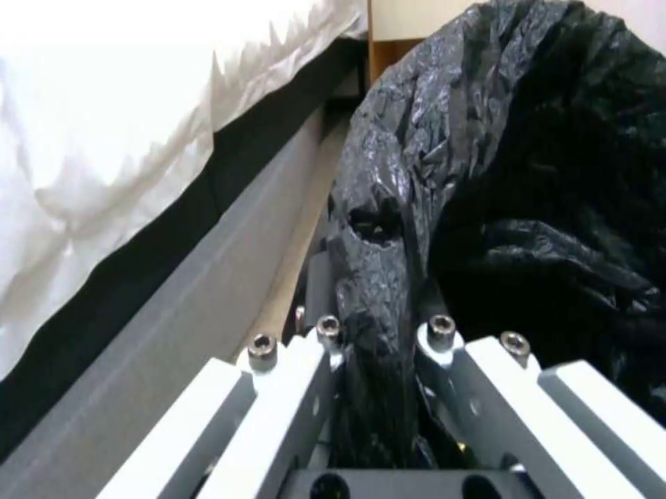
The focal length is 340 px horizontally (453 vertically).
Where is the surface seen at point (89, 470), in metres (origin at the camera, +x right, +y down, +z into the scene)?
(-0.289, 0.200, 0.398)

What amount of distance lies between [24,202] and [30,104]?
0.063 meters

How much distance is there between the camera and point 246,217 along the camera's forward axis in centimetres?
65.0

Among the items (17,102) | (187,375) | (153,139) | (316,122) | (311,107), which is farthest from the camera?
(316,122)

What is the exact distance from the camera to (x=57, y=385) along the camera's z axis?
1.208ft

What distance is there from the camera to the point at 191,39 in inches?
16.73

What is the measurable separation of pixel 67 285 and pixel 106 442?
165mm

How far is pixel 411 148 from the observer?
12.1 cm

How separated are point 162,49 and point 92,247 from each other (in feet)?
0.611

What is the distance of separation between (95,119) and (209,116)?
0.510ft

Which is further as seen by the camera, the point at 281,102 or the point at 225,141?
the point at 281,102

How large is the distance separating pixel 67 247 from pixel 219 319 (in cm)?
27.6

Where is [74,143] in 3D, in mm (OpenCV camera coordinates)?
(-246, -75, 321)

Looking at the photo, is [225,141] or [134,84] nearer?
[134,84]

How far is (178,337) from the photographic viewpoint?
50.3 cm

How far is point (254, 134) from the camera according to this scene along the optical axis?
66.5cm

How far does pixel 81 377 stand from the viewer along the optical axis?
1.287 ft

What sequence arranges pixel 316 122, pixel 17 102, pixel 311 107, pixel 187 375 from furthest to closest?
1. pixel 316 122
2. pixel 311 107
3. pixel 187 375
4. pixel 17 102

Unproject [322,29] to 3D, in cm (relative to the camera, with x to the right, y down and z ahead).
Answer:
(-2.1, -39.8, 81.9)

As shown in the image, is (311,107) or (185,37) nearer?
(185,37)

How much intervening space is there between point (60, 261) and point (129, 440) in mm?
210

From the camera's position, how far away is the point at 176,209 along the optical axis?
1.616 feet

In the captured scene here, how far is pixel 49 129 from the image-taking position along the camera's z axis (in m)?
0.303
